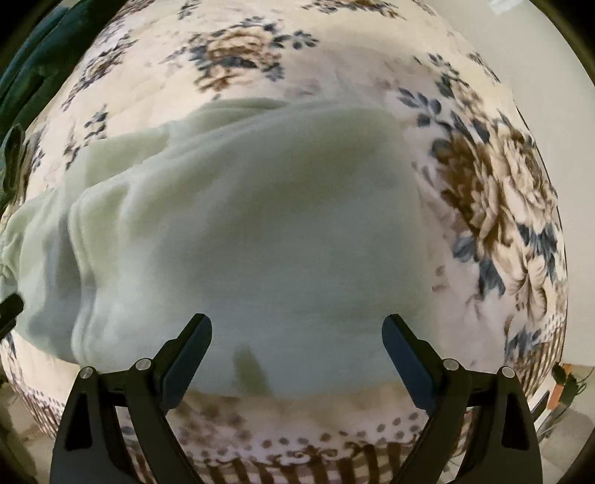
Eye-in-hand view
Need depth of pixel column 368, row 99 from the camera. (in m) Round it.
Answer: 0.22 m.
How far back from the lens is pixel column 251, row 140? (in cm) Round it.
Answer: 14 cm.
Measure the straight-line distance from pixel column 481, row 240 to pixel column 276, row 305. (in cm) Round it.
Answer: 24 cm.
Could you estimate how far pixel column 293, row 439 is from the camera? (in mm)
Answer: 174 mm.
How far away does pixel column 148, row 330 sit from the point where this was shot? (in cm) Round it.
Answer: 14 cm.
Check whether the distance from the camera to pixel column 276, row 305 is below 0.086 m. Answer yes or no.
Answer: No.
